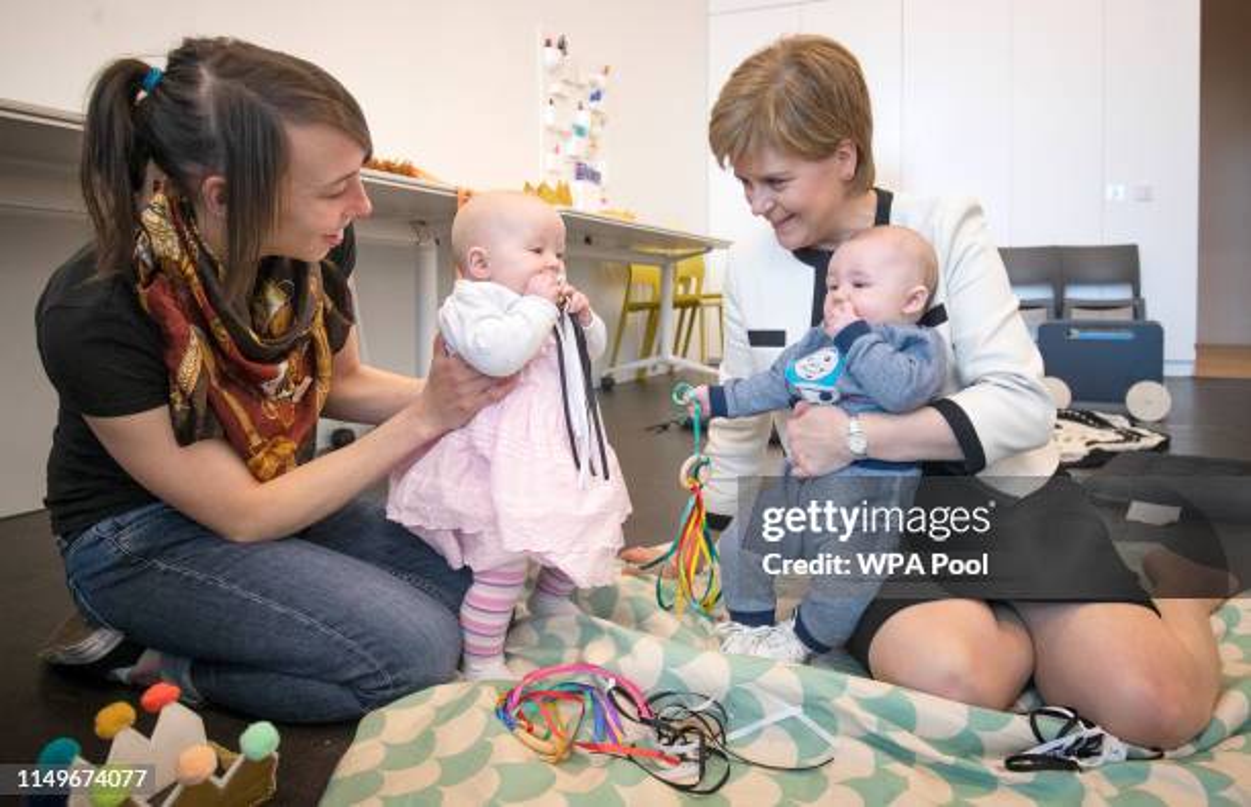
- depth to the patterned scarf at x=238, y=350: 1.27 meters.
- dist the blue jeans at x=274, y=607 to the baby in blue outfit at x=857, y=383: 0.75 meters.
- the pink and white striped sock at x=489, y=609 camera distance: 1.37 meters.
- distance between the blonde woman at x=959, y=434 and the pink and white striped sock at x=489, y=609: 0.62 meters.
